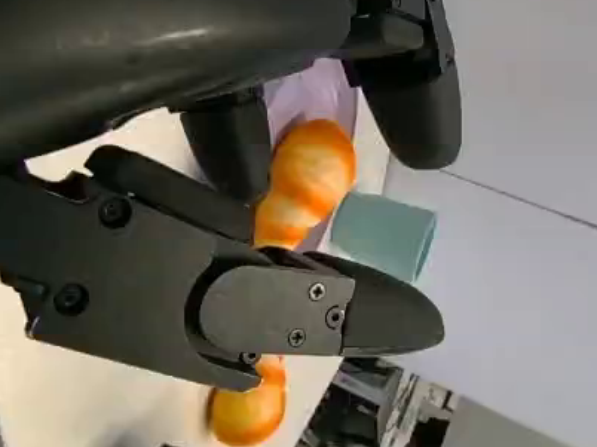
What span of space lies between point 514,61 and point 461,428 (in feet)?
4.588

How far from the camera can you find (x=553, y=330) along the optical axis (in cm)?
76.9

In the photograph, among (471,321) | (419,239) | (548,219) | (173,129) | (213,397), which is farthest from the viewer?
(471,321)

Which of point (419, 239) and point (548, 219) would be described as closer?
point (419, 239)

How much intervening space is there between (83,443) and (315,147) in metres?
0.220

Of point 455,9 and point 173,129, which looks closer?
point 173,129

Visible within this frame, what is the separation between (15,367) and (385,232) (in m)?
0.410

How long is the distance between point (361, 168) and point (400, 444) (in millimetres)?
1488

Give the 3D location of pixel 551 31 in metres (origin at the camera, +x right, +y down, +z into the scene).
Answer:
(0.263, -0.200, 0.577)

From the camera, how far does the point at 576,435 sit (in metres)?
0.843

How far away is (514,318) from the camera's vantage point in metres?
0.793

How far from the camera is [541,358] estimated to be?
806mm

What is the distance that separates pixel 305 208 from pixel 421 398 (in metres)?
1.658

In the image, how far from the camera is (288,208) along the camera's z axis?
0.397 m

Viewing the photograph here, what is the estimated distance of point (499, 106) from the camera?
25.53 inches

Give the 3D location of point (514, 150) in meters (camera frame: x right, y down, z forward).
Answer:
(0.254, -0.086, 0.667)

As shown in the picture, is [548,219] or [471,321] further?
[471,321]

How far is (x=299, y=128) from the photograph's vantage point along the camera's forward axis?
40.6cm

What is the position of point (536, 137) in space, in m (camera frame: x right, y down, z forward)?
(0.272, -0.099, 0.643)

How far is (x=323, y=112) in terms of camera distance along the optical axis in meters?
0.442

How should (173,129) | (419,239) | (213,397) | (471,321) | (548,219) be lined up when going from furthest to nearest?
(471,321)
(548,219)
(419,239)
(213,397)
(173,129)

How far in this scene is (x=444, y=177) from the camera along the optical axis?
0.736m

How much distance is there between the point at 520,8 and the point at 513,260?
32.5 cm
